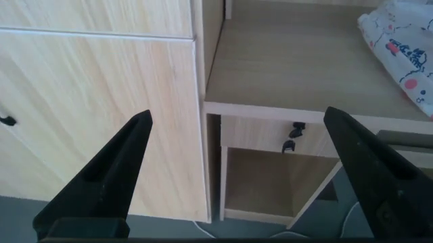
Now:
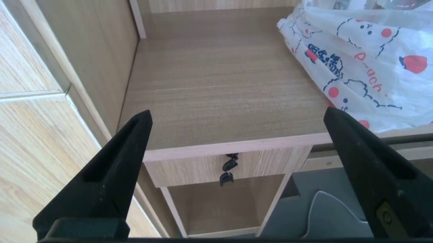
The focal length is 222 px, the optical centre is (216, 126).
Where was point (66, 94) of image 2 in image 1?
[193, 41]
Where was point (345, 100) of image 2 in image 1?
[422, 92]
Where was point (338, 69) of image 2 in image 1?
[420, 62]
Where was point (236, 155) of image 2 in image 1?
[303, 125]
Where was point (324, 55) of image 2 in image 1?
[406, 49]
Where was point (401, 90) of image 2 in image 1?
out of view
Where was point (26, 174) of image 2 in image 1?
[133, 106]
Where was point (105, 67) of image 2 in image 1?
[210, 31]
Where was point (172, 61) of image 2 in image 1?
[253, 40]
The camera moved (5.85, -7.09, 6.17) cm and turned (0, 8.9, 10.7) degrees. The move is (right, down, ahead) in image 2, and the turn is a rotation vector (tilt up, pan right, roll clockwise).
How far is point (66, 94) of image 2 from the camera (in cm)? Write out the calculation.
Same point in image 1: (193, 41)
Lens distortion: small
Without the rotation = (193, 41) rotated by (0, -8.9, -10.7) degrees = (141, 47)
Shift in x = 141 - 66 = 75 px
Pixels from centre = 141 - 216 = -75 px
Depth = (focal length × move right - pixels from centre × move ahead) / shift = (222 × 5.85 - (-75) × 6.17) / 75 = (1298.7 - (-462.75)) / 75 = 1761.45 / 75 = 23.5 cm
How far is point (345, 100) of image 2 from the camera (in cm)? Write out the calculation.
Same point in image 1: (422, 92)
Lens distortion: small
Without the rotation = (422, 92) rotated by (0, -8.9, -10.7) degrees = (357, 65)
Shift in y = 65 - 100 = -35 px
Pixels from centre = 65 - 126 = -61 px
Depth = (focal length × move down - pixels from centre × move ahead) / shift = (222 × (-7.09) - (-61) × 6.17) / (-35) = (-1573.98 - (-376.37)) / (-35) = -1197.61 / (-35) = 34.2 cm
